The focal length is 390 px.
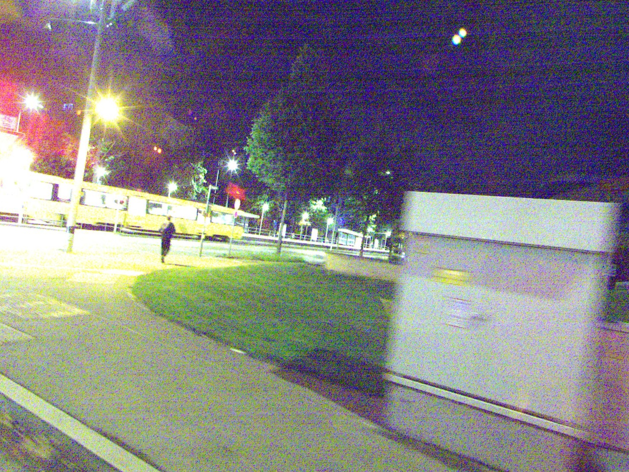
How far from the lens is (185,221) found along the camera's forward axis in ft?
117

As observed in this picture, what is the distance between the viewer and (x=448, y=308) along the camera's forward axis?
306cm

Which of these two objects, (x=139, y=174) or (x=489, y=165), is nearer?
(x=489, y=165)

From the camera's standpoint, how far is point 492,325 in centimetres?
293

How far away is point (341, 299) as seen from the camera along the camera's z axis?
22.3ft

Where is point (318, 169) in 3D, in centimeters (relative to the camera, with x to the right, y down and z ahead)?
(19, -395, 2421)

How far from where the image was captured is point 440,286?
3.13 meters

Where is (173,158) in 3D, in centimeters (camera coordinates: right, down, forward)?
(-2126, -1126, 5756)

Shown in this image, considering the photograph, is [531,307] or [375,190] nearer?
[531,307]

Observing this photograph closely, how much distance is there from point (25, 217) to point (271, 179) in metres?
16.3

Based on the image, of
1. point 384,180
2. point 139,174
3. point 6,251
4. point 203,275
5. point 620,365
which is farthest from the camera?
point 139,174

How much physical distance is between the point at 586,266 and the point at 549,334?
1.66 ft

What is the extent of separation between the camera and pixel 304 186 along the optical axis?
2443 centimetres

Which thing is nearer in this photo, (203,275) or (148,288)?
(148,288)

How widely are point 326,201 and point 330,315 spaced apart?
22.5 meters

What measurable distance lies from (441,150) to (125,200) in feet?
105

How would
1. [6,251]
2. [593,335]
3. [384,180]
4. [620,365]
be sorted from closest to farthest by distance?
[593,335] → [620,365] → [6,251] → [384,180]

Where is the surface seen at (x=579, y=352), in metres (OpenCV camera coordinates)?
(1.78, 0.75, 2.69)

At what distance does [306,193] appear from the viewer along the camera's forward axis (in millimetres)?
26423

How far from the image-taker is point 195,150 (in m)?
58.1

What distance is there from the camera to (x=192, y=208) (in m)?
36.3

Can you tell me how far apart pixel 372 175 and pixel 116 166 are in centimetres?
3299

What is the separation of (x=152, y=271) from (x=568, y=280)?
10.6 m
